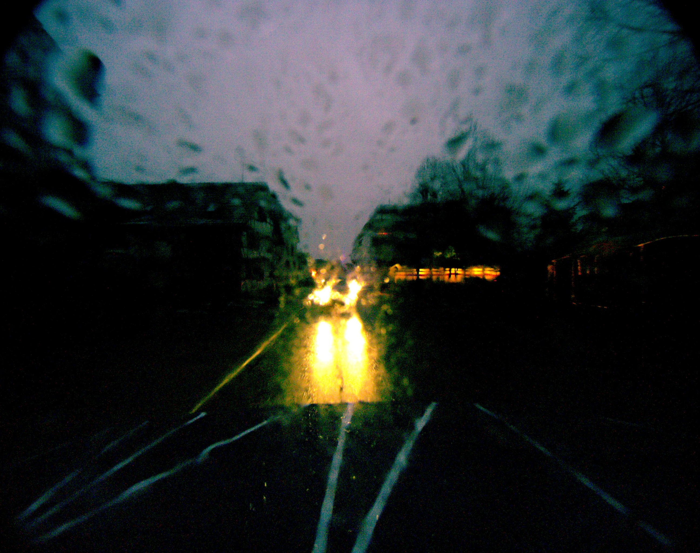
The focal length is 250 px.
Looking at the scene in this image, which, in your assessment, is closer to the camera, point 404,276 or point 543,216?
point 543,216

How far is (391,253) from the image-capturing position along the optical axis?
4079cm

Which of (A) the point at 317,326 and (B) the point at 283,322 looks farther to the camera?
(B) the point at 283,322

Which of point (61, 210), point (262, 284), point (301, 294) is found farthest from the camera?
point (301, 294)

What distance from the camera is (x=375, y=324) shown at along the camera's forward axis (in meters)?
8.70

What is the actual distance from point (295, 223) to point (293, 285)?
25.3 feet

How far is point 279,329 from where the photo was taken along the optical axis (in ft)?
26.6

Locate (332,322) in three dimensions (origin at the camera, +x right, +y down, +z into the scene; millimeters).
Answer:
(-723, 1624, 9254)

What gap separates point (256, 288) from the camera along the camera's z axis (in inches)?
726

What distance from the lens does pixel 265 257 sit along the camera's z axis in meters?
20.3

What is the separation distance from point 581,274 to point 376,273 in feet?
105

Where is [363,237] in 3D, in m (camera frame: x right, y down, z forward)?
(2.40, -8.38, 49.56)

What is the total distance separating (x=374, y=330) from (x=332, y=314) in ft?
12.4

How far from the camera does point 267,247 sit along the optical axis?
68.6ft

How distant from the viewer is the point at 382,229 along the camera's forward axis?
133ft

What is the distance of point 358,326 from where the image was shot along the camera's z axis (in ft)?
27.7

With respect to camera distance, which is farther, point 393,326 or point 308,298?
point 308,298

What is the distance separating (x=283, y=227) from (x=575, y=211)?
23.2 metres

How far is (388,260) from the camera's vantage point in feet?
134

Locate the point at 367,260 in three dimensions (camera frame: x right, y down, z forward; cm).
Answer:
(297, -325, 4393)

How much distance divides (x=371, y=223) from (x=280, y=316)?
3205 cm

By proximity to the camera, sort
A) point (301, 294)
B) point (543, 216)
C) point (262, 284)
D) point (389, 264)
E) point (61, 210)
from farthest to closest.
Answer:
point (389, 264), point (301, 294), point (262, 284), point (543, 216), point (61, 210)

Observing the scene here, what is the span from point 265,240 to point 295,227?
10.6 meters
